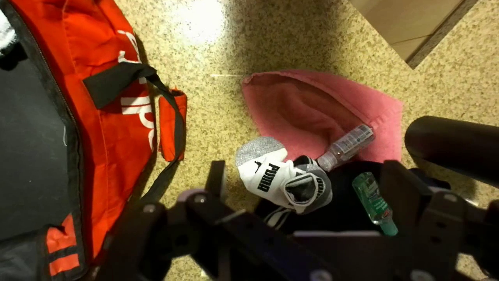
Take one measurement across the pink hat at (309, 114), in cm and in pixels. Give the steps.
True size ≈ 25.3 cm
Edge pixels: (250, 112), (401, 118)
Apparent size = √((401 − 250)² + (118 − 112)²) = 151 px
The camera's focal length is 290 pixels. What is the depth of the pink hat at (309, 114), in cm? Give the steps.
Depth = focal length × true size / apparent size = 290 × 25.3 / 151 = 48.6 cm
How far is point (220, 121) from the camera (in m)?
0.46
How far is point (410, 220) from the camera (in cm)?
13.1
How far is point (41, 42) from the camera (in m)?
0.28
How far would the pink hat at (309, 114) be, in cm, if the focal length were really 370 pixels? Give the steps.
Depth = focal length × true size / apparent size = 370 × 25.3 / 151 = 62.0 cm
